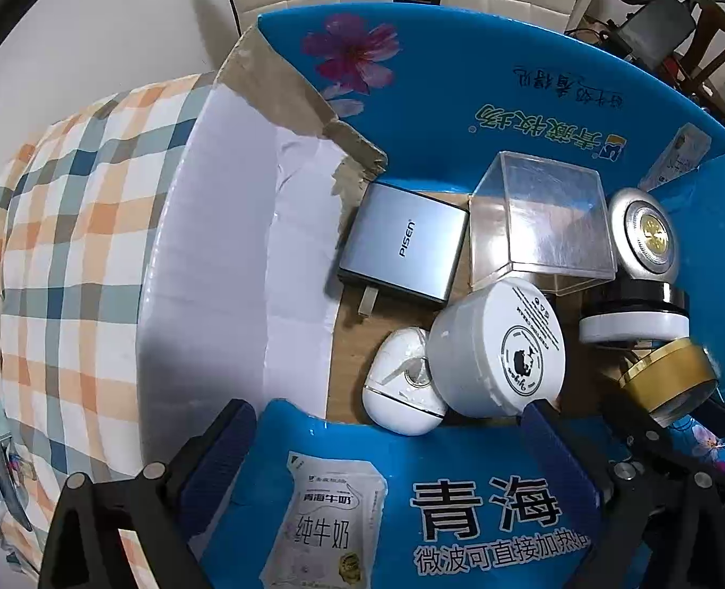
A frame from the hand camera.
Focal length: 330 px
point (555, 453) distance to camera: 0.076 metres
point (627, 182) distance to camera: 0.169 metres
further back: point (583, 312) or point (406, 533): Point (583, 312)
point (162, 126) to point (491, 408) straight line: 0.339 metres
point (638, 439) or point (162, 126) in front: Point (638, 439)
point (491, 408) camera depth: 0.132 metres
